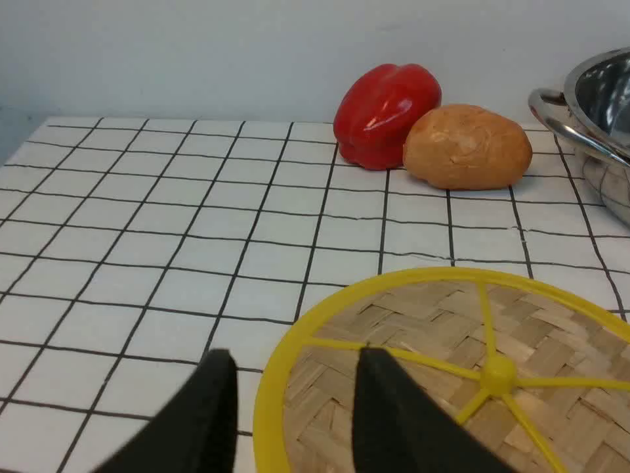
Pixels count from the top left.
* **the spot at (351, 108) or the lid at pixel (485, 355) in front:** lid at pixel (485, 355)
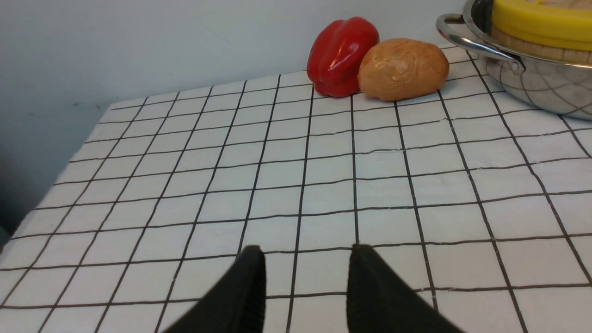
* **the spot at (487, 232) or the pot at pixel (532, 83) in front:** spot at (487, 232)
